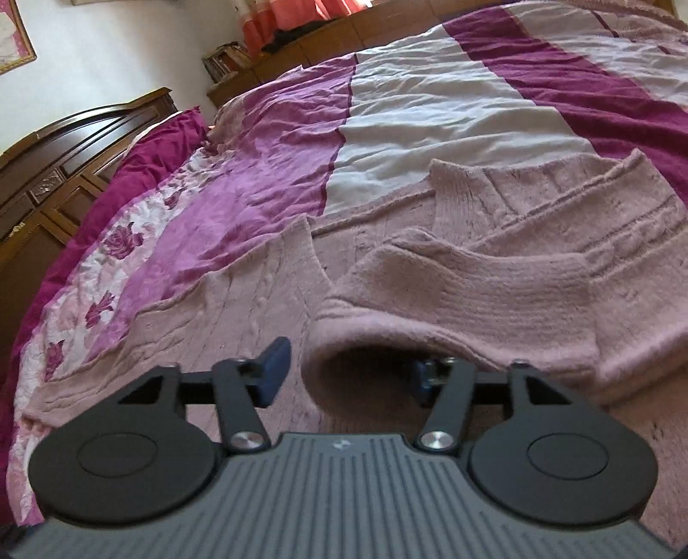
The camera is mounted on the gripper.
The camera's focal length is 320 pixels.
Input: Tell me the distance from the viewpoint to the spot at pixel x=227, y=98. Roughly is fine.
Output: Looks like 213 cm.
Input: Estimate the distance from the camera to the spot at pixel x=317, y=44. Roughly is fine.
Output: 183 cm.
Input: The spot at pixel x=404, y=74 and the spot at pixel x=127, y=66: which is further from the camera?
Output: I think the spot at pixel x=127, y=66.
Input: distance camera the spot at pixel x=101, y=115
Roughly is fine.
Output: The depth is 116 cm.
